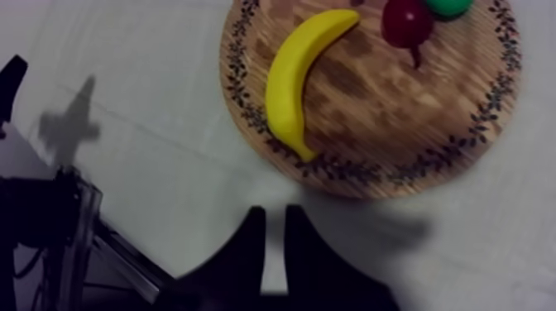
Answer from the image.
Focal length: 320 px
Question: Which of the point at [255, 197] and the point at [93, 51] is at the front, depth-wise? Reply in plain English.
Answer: In this photo, of the point at [255, 197] and the point at [93, 51], the one closer to the camera is the point at [255, 197].

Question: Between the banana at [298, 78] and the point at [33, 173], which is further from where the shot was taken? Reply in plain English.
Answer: Between the banana at [298, 78] and the point at [33, 173], the one that lies farther from the camera is the point at [33, 173].

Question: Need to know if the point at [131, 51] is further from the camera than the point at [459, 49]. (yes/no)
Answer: yes

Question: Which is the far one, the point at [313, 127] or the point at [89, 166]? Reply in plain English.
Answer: When the point at [313, 127] and the point at [89, 166] are compared by camera distance, the farther is the point at [89, 166].

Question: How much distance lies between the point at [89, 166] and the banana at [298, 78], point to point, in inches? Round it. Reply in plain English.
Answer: The distance from the point at [89, 166] to the banana at [298, 78] is 12 inches.

